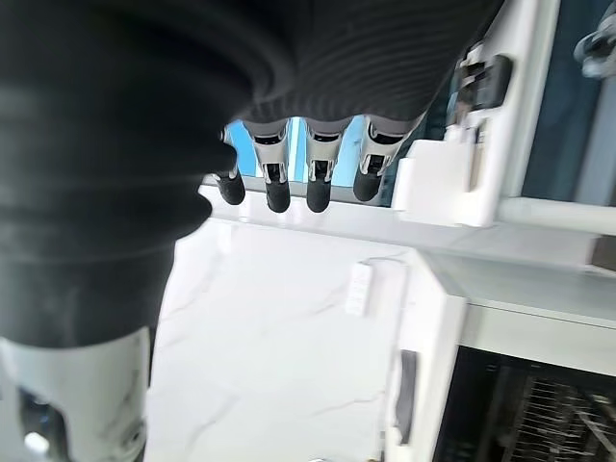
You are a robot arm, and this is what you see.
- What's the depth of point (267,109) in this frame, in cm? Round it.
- Approximately 9 cm.
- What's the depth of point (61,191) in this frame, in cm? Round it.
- Approximately 5 cm.
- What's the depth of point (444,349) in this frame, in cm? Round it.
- Approximately 67 cm.
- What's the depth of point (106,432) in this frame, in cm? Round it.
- Approximately 6 cm.
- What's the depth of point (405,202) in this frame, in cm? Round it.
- Approximately 81 cm.
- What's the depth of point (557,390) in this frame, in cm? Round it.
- Approximately 65 cm.
